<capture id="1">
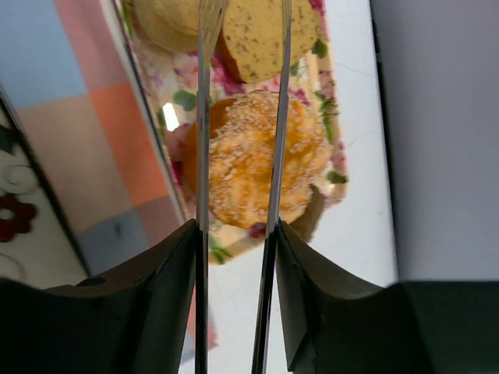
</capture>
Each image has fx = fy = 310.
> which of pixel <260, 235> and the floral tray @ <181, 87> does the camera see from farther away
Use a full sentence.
Comparing pixel <260, 235> with the floral tray @ <181, 87>, the object at greater depth is pixel <260, 235>.
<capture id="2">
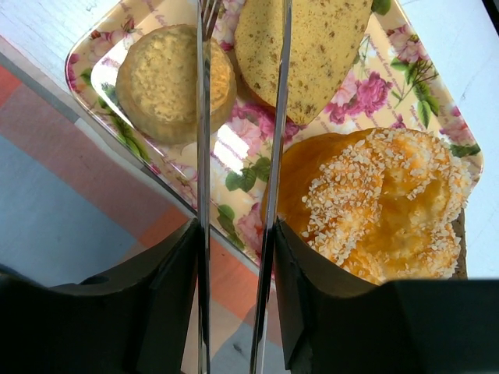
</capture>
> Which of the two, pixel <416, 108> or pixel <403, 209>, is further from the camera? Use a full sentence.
Of pixel <416, 108> and pixel <403, 209>, the more remote from the camera is pixel <416, 108>.
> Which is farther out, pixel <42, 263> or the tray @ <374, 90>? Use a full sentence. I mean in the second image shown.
Of the two, pixel <42, 263> and the tray @ <374, 90>, the farther is the tray @ <374, 90>.
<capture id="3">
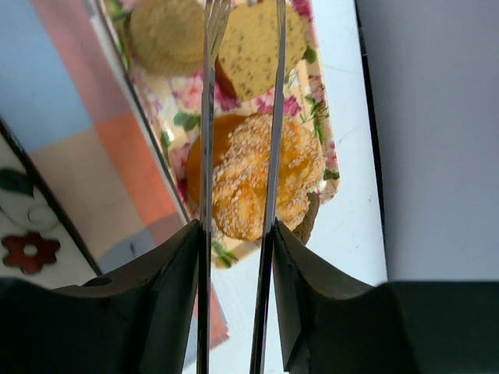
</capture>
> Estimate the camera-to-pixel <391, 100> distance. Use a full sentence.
Pixel <391, 100> is at a depth of 445 millimetres.
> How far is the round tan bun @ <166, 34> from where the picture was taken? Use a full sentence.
Relative to the camera, the round tan bun @ <166, 34> sits at a depth of 231 millimetres.
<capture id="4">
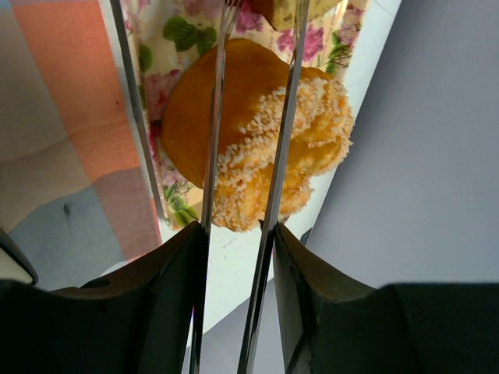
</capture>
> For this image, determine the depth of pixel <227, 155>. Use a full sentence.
The camera is separated from pixel <227, 155> by 162 millimetres.
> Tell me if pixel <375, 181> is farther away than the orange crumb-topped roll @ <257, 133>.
Yes.
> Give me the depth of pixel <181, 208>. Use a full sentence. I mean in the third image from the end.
Pixel <181, 208> appears at a camera distance of 203 millimetres.
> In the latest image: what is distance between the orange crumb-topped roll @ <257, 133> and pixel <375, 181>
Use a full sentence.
The 3D distance between the orange crumb-topped roll @ <257, 133> and pixel <375, 181> comes to 381 millimetres.
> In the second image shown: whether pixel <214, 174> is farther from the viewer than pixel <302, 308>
Yes.
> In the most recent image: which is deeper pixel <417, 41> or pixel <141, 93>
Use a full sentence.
Between pixel <417, 41> and pixel <141, 93>, the object deeper in the scene is pixel <417, 41>.
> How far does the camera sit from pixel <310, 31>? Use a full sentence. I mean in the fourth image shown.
Relative to the camera, pixel <310, 31> sits at a depth of 250 millimetres.
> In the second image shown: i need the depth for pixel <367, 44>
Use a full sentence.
The camera sees pixel <367, 44> at a depth of 236 millimetres.
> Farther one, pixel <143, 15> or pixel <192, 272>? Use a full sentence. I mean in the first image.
Measured from the camera, the farther of pixel <143, 15> and pixel <192, 272> is pixel <143, 15>.
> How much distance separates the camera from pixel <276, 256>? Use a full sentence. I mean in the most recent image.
From where the picture was taken, pixel <276, 256> is about 121 millimetres away.
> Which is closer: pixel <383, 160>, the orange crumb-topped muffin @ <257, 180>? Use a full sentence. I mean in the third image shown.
When pixel <383, 160> and the orange crumb-topped muffin @ <257, 180> are compared by distance to the camera, the closer is the orange crumb-topped muffin @ <257, 180>.
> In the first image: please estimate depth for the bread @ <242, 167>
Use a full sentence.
The range from the camera to the bread @ <242, 167> is 242 millimetres.
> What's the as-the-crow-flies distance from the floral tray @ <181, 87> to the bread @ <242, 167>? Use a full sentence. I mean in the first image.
From the floral tray @ <181, 87> to the bread @ <242, 167> it is 102 millimetres.
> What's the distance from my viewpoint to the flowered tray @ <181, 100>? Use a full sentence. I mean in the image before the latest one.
The distance from the camera to the flowered tray @ <181, 100> is 287 millimetres.
